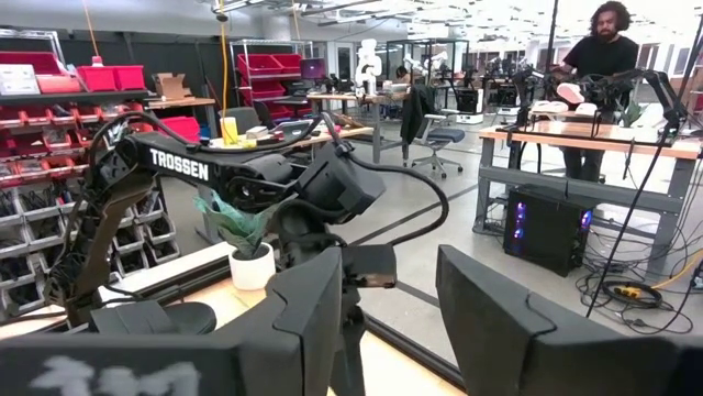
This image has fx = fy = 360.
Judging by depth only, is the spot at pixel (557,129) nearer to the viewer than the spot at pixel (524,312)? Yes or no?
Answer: no
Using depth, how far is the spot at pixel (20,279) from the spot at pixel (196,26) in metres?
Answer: approx. 4.13 meters
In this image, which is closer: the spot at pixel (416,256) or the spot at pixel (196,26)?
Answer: the spot at pixel (416,256)
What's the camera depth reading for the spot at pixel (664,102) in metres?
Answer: approx. 2.20 meters
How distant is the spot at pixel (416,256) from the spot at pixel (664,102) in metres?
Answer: approx. 1.84 meters
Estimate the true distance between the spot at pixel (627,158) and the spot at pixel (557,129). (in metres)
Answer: approx. 0.46 meters
